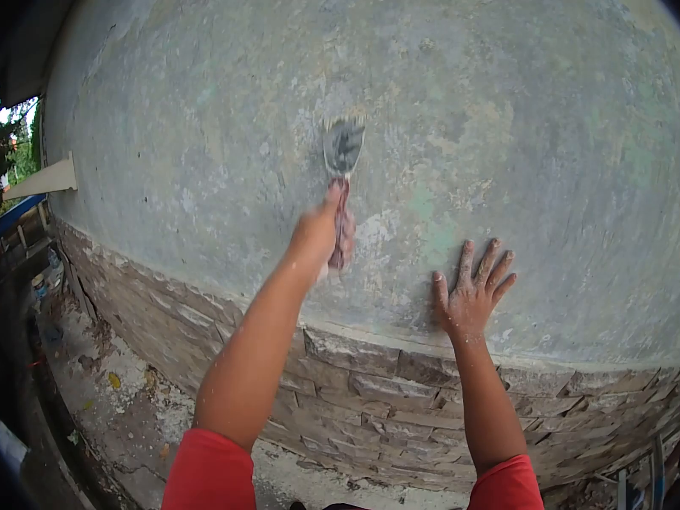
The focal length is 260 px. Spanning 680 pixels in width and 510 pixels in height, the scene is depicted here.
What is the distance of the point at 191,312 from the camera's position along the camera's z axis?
2.231 ft

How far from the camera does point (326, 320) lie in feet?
1.688

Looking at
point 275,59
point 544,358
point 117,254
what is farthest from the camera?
point 117,254

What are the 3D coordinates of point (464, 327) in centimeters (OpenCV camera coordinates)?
(18.5, 10.8, 34.8)

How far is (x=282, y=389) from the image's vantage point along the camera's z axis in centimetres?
68.8

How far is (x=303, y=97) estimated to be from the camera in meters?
0.332

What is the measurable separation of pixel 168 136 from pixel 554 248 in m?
0.775

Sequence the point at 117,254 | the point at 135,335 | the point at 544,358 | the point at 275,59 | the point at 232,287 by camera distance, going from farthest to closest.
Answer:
the point at 135,335 → the point at 117,254 → the point at 232,287 → the point at 544,358 → the point at 275,59

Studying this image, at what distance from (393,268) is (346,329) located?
17.0 cm

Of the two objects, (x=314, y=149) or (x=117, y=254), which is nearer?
(x=314, y=149)

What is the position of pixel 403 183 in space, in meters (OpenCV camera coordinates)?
(0.087, -0.099, 0.344)

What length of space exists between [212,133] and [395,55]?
348 mm

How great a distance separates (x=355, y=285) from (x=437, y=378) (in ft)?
0.833

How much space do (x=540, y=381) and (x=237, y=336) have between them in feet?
1.797

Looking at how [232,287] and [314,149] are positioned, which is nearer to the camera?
[314,149]

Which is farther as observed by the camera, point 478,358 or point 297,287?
point 478,358

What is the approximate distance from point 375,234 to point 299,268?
0.160 metres

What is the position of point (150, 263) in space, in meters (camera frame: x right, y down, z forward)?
(-0.630, 0.027, 0.702)

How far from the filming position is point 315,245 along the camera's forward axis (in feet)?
0.930

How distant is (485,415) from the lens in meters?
0.265

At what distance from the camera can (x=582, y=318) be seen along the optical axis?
1.021 ft

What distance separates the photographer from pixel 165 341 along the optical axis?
98.0 cm

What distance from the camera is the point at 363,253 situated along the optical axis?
417mm
